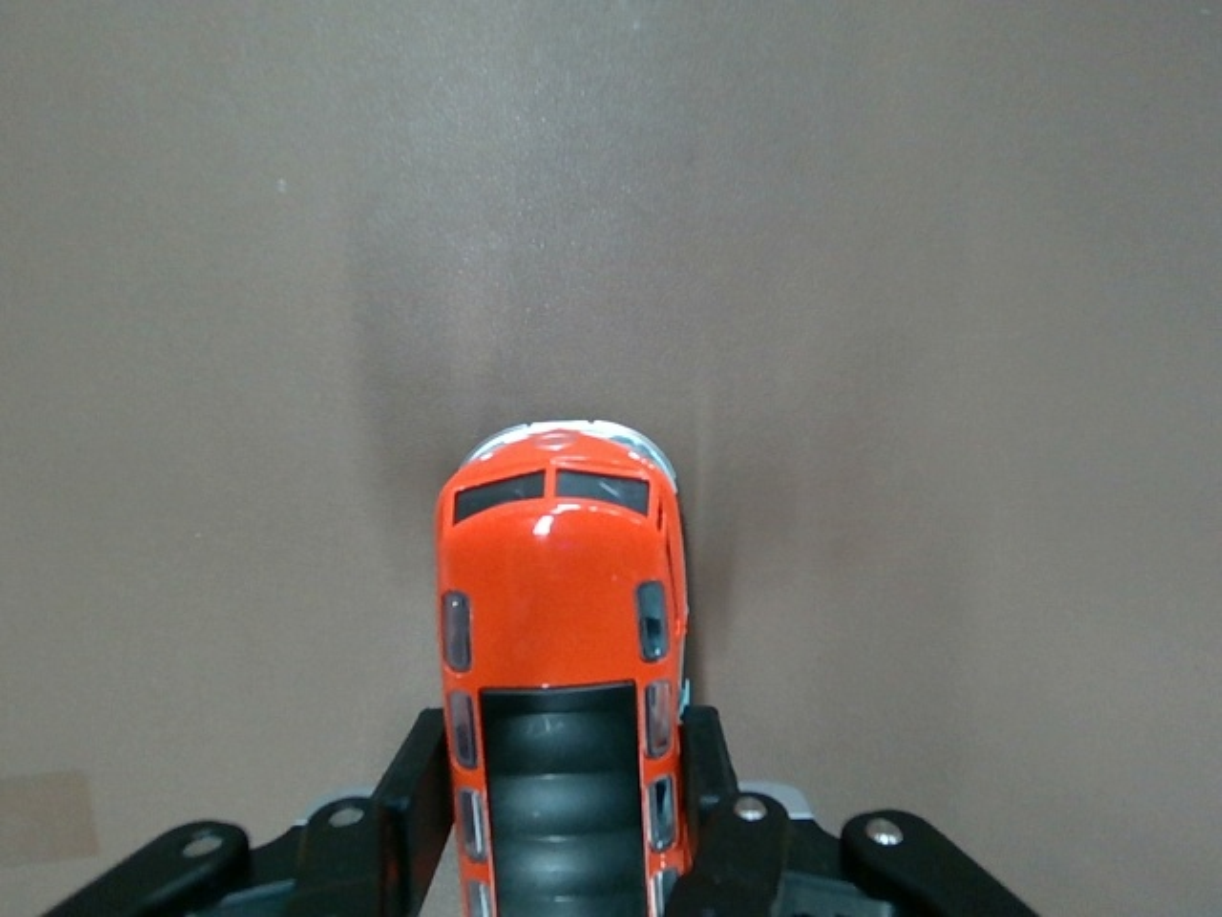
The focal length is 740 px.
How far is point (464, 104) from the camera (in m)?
0.17
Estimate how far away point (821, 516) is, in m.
0.18
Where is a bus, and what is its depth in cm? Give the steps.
Position in the image: (562, 583)
Endpoints: (442, 671), (683, 667)
Apparent size = √((683 - 442)² + (671 - 667)²) = 241 px
True size ≈ 4.5 cm
Depth = focal length × true size / apparent size = 740 × 4.5 / 241 = 13.8 cm
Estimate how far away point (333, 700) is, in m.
0.18
